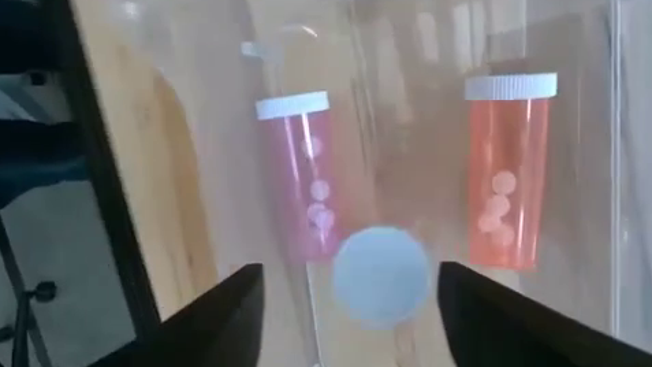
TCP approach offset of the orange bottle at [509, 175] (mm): 58
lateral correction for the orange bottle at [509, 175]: right
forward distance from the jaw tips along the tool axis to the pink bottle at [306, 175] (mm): 86
